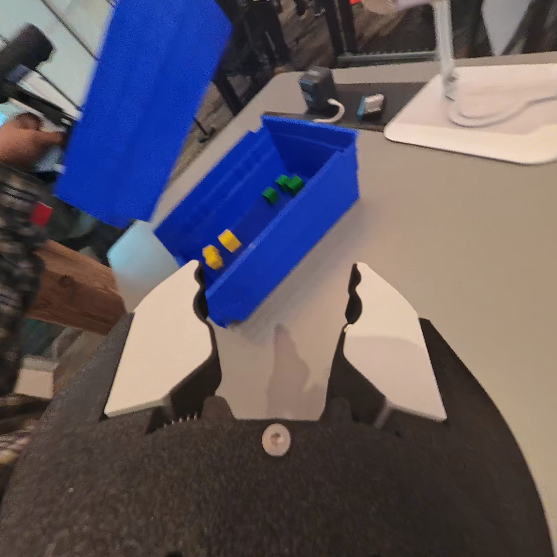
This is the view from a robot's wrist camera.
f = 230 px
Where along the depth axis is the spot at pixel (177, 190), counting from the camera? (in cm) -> Roughly 66.8 centimetres.
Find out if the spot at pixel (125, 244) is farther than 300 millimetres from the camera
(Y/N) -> Y
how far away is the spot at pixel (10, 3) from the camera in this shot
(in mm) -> 2888 millimetres from the camera.
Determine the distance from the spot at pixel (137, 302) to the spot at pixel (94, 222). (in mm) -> It's about 1931 millimetres.
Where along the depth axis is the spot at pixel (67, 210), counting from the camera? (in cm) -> Somewhere near 213.5 centimetres.
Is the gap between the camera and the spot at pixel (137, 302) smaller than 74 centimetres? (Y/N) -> Y
